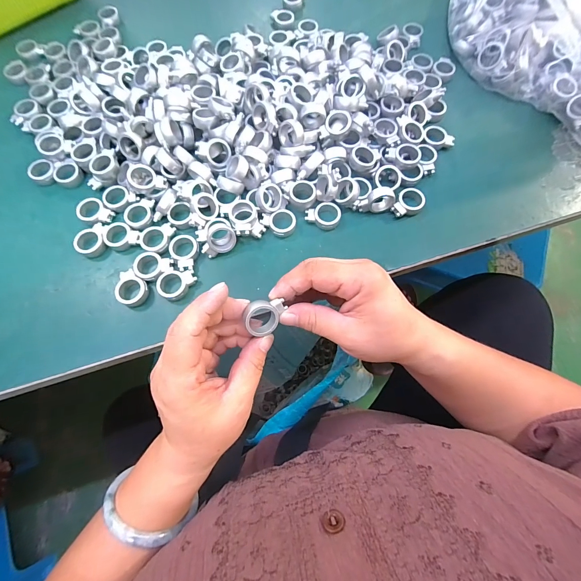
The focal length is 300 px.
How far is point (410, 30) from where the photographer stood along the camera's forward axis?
36.8 cm

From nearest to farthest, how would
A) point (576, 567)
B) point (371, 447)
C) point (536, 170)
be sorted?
point (576, 567)
point (371, 447)
point (536, 170)

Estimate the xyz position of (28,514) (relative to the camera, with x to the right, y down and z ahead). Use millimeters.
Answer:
(-719, 616, 815)

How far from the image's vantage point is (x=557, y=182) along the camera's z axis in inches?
11.89

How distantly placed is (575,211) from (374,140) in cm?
21.0

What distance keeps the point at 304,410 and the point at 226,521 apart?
6.62 inches

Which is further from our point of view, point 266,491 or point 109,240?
point 109,240

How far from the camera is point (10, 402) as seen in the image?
2.820 ft

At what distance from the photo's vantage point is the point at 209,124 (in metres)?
0.297

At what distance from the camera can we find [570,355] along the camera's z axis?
952mm

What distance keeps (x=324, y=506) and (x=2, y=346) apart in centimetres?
28.9

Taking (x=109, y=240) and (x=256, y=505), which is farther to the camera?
(x=109, y=240)

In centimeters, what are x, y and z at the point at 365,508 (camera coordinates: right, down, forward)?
(4.5, 13.0, 17.7)

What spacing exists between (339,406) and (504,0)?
83.4 cm

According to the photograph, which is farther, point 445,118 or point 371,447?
point 445,118

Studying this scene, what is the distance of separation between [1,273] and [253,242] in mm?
237

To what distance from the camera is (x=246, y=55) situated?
33.1 cm

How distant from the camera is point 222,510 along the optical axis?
7.77 inches

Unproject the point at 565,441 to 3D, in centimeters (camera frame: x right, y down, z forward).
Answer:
(19.7, 10.8, 21.3)

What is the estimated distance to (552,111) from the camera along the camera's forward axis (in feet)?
1.053

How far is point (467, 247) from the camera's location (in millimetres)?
287

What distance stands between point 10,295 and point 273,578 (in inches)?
12.19

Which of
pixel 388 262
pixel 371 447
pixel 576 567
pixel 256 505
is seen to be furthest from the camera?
pixel 388 262
